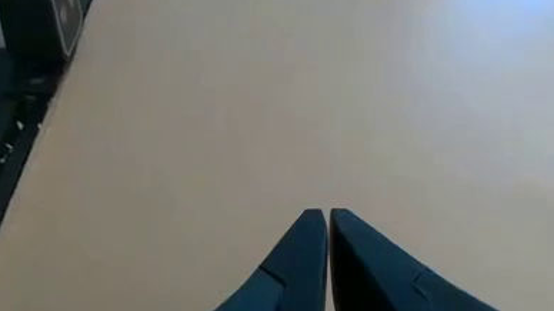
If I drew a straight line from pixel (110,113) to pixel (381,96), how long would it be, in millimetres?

170 millimetres

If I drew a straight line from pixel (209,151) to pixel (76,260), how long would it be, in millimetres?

83 millimetres

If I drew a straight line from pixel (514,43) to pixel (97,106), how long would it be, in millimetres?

358 millimetres

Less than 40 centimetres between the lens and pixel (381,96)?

Yep

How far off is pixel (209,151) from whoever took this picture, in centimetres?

23.8 centimetres

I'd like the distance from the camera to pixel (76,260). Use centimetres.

18.2 centimetres

